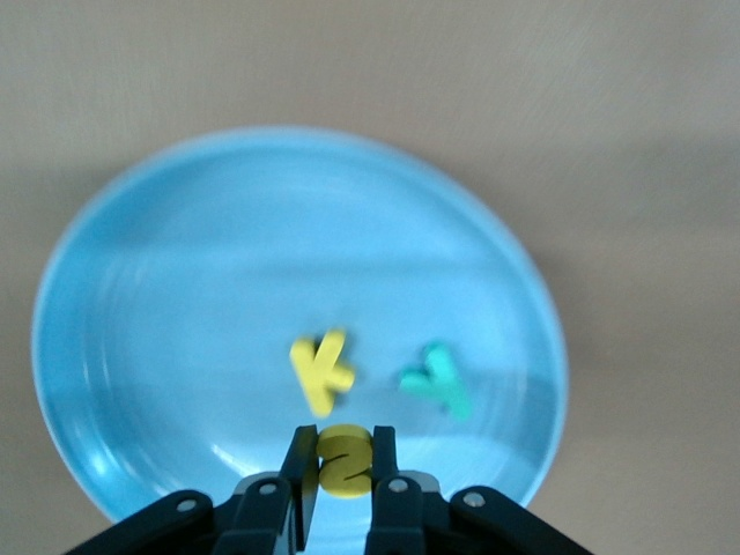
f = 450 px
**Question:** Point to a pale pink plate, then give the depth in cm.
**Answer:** I can't see the pale pink plate here.

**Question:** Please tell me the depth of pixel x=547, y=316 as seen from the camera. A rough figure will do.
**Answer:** 15 cm

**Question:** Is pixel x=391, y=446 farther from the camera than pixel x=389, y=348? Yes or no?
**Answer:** No

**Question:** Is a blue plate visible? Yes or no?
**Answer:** Yes

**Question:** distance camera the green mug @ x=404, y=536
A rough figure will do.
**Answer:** I'd need a view that shows the green mug, and this one doesn't.

